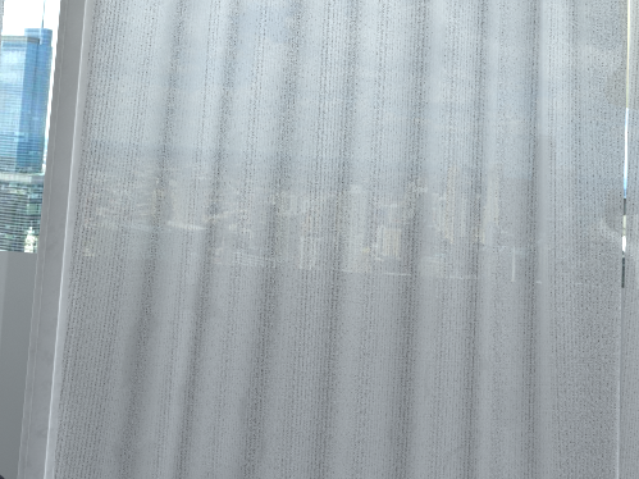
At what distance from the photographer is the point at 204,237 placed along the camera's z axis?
89.2 inches

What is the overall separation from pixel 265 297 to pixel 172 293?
0.19 metres

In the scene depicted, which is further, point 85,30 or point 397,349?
point 85,30

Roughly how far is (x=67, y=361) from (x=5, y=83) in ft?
2.07

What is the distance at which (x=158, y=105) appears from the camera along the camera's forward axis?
2.28m

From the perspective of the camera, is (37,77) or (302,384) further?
(37,77)

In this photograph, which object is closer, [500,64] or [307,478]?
[307,478]

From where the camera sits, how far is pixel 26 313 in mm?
2397

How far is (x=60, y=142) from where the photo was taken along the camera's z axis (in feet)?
7.88

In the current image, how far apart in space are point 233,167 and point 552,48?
2.37 ft

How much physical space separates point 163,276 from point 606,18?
1.07m

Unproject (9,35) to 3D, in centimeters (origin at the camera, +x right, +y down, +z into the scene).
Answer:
(-66, -44, 246)

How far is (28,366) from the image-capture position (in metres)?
2.36

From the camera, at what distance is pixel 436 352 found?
2302mm

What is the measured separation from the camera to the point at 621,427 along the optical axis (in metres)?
2.27

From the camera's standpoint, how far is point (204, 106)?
7.67ft

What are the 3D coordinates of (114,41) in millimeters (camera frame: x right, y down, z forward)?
(-409, -397, 2299)

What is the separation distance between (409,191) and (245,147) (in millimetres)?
352

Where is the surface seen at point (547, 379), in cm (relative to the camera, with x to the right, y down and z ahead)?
(47, 29, 228)

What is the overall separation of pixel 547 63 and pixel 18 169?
1.14 meters

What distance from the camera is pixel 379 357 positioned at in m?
2.28
